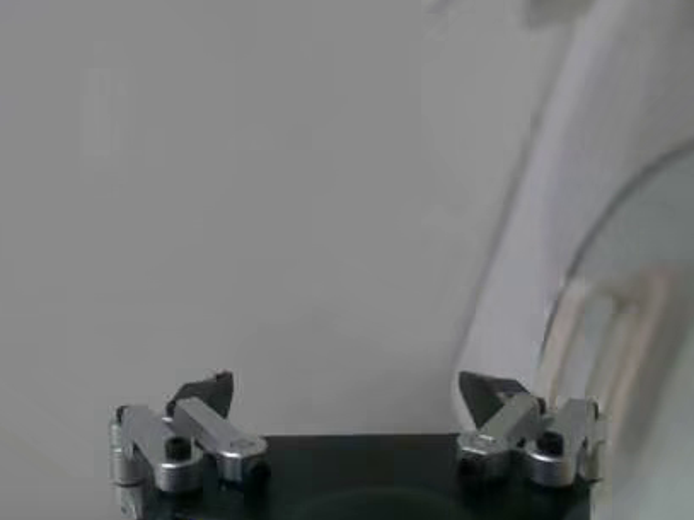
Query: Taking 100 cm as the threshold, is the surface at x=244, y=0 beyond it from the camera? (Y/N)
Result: N.
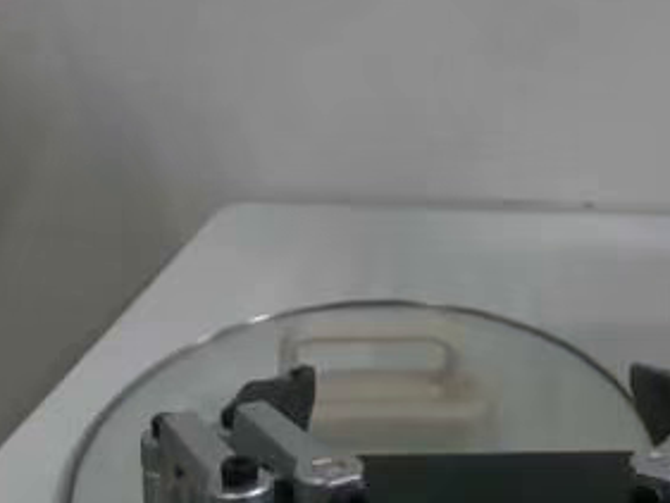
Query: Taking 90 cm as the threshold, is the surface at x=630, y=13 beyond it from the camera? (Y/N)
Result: N.
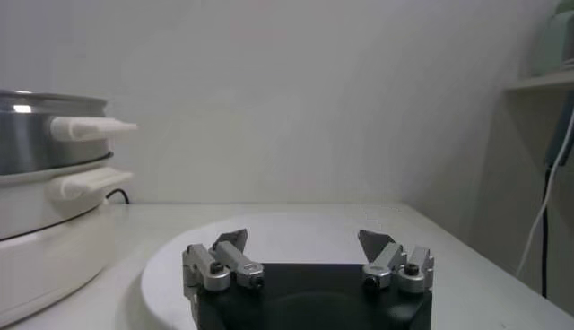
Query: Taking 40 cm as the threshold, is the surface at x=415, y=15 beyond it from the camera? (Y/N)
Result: Y.
